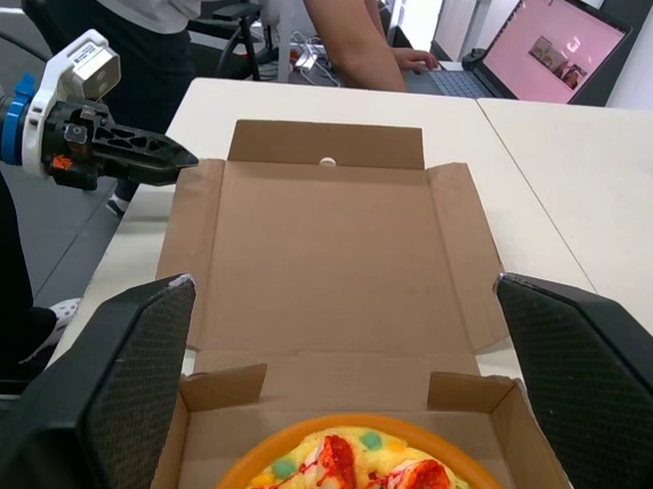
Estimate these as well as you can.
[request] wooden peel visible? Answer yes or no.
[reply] No.
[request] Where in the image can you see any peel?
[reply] Not found.
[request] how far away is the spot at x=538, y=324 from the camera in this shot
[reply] 8.7 cm.
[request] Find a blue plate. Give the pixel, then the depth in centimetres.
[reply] Blue plate not visible.
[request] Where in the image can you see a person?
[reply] x=336, y=29
